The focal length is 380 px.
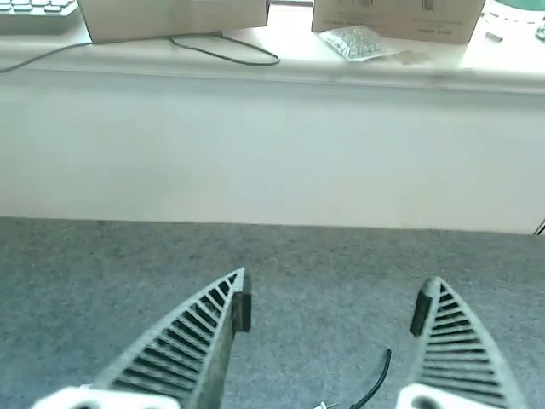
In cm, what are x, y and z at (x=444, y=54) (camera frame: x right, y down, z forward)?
(16.0, -14.8, 38.0)

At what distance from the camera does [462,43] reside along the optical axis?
1.288ft

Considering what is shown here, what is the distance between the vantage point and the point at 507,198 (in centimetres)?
50.6

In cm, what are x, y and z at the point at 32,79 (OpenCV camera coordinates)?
(-26.1, -13.1, 40.3)

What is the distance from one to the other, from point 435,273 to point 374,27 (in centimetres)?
31.1

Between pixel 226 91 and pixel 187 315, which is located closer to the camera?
pixel 187 315

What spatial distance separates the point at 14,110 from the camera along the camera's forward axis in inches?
17.01

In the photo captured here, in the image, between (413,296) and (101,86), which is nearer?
(101,86)

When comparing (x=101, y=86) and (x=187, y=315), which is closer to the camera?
(x=187, y=315)

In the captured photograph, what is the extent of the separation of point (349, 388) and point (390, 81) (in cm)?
31.4

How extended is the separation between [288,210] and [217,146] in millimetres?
136

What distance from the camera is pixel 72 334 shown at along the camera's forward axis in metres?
0.433

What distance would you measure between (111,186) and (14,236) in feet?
0.537

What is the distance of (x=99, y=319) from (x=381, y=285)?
0.341 m

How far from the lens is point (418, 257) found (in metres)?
0.521

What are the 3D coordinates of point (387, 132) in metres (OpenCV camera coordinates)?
(0.121, -0.083, 0.439)

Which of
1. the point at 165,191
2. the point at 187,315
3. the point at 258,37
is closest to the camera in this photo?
the point at 187,315

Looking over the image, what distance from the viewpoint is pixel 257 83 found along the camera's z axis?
401 millimetres

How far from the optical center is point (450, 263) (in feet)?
1.688

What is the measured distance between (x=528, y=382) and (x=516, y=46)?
13.83 inches

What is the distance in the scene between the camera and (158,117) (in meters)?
0.434

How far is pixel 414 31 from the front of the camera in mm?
387

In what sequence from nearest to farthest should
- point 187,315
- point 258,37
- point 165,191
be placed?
1. point 187,315
2. point 258,37
3. point 165,191
